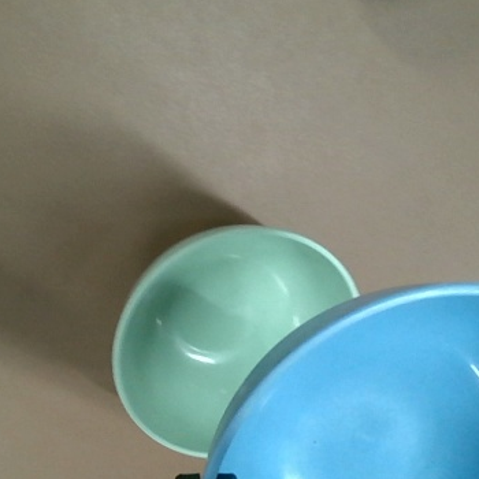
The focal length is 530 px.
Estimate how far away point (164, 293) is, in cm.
29.0
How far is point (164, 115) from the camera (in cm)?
27.0
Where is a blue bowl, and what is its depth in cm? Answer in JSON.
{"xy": [457, 434], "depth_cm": 18.1}
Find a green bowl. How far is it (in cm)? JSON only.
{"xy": [216, 301], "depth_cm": 30.8}
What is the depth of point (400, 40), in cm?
28.9
